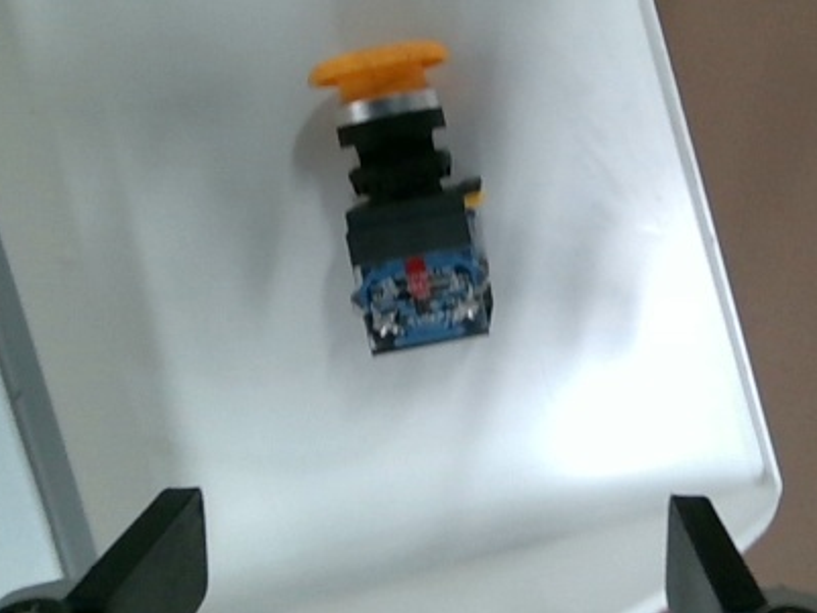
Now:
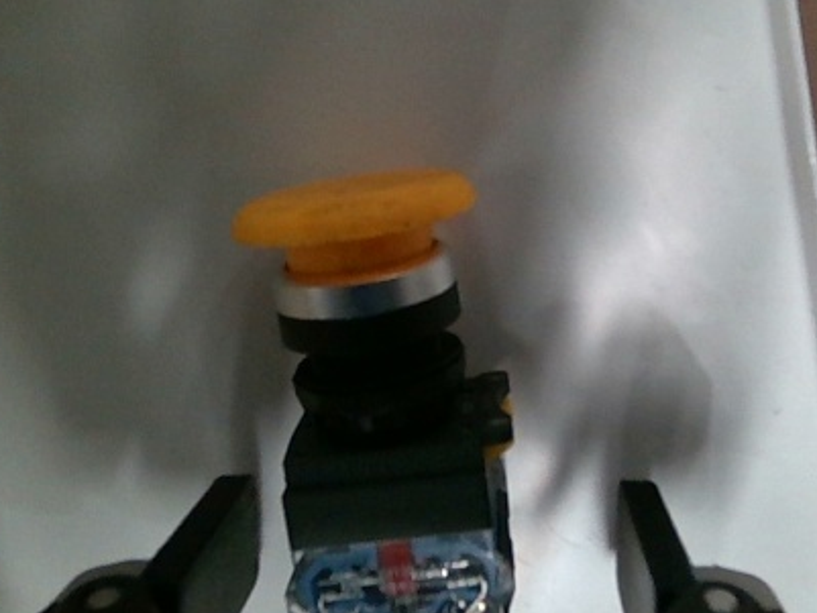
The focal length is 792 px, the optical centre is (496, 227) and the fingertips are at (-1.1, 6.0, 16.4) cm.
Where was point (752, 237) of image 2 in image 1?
[630, 88]
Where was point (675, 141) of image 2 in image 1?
[574, 29]
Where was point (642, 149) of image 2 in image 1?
[553, 36]
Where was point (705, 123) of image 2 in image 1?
[592, 16]
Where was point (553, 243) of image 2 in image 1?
[504, 99]
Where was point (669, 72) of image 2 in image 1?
out of view
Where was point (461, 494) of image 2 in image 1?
[452, 225]
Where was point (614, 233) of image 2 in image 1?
[540, 92]
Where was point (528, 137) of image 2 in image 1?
[483, 32]
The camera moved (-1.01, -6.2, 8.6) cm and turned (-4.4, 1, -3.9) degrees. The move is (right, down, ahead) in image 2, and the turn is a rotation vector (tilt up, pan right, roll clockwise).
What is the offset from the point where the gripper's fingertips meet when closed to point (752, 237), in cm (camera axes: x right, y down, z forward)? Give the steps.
Same point in image 1: (630, 88)
Lens distortion: small
Without the rotation = (630, 88) rotated by (4.4, -1, 3.9) degrees = (629, 34)
Parallax in y = 34 − 237 = -203 px
Pixels from centre = 34 − 227 = -193 px
Depth = (focal length × move down − pixels from centre × move ahead) / parallax = (792 × (-6.2) − (-193) × 8.6) / (-203) = (-4910.4 − (-1659.8)) / (-203) = -3250.6 / (-203) = 16.0 cm
Right of the camera = (x − centre x) × depth / focal length = (752 − 496) × 16.0 / 792 = 5.2 cm
Down from the camera = (y − centre y) × depth / focal length = (237 − 227) × 16.0 / 792 = 0.2 cm
From the fingertips = (right, down, depth) − fingertips = (5.2, 0.2, 16.0) − (-1.1, 6.0, 16.4) = (6.3, -5.8, -0.4) cm
Would closing now pinch that exact spot? no
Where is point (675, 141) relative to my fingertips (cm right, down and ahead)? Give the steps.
Same point in image 1: (574, 29)
Lens distortion: small
Without the rotation = (574, 29) rotated by (4.4, -1, 3.9) degrees = (577, -31)
Parallax in y = -31 − 141 = -172 px
Pixels from centre = -31 − 227 = -258 px
Depth = (focal length × move down − pixels from centre × move ahead) / parallax = (792 × (-6.2) − (-258) × 8.6) / (-172) = (-4910.4 − (-2218.8)) / (-172) = -2691.6 / (-172) = 15.6 cm
Right of the camera = (x − centre x) × depth / focal length = (675 − 496) × 15.6 / 792 = 3.5 cm
Down from the camera = (y − centre y) × depth / focal length = (141 − 227) × 15.6 / 792 = -1.7 cm
From the fingertips = (right, down, depth) − fingertips = (3.5, -1.7, 15.6) − (-1.1, 6.0, 16.4) = (4.6, -7.7, -0.8) cm
Would closing now pinch that exact spot? no
